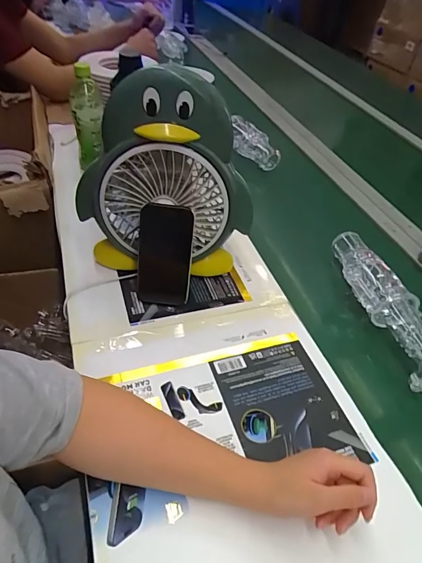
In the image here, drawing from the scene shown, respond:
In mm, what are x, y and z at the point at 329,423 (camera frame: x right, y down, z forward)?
(148, 177, 466)

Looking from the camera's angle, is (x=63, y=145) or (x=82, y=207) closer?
(x=82, y=207)

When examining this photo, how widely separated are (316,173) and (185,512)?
2.546ft

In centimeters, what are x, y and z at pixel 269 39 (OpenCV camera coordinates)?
(31.9, -131.7, 206.7)

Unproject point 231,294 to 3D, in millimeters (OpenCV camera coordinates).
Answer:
(34, 22, 614)

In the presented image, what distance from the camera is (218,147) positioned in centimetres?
49.5

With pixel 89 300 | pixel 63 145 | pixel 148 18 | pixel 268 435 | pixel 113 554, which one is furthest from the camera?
pixel 148 18

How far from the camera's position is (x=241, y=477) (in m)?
0.36

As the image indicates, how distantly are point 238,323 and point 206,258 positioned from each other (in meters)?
0.12

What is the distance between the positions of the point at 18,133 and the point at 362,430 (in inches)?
42.69

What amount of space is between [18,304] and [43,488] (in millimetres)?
438

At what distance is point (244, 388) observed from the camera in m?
0.48

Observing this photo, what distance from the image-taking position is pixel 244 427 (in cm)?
45.1

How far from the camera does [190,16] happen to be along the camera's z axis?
206.9 centimetres

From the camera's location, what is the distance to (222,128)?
1.550 feet

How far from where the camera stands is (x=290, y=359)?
20.75 inches

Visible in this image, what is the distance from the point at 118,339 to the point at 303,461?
28.8 centimetres

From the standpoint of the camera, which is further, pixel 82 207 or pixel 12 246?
pixel 12 246

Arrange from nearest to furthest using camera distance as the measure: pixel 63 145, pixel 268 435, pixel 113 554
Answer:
1. pixel 113 554
2. pixel 268 435
3. pixel 63 145

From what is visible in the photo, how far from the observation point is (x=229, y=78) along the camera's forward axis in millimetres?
1460

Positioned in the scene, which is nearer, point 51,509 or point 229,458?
point 229,458

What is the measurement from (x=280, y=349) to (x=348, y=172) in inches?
24.36

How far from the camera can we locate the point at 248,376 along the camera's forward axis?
19.70 inches
